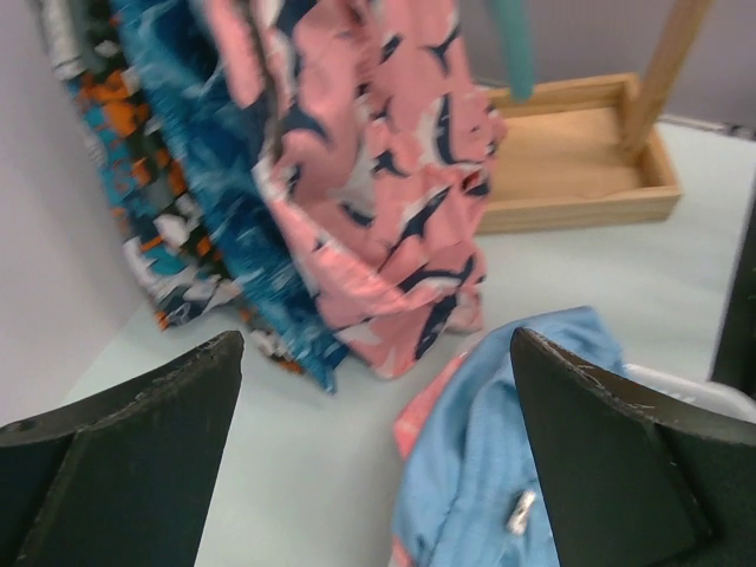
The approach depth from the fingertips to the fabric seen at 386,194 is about 34.1 centimeters.
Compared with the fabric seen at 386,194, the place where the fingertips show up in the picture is lower.
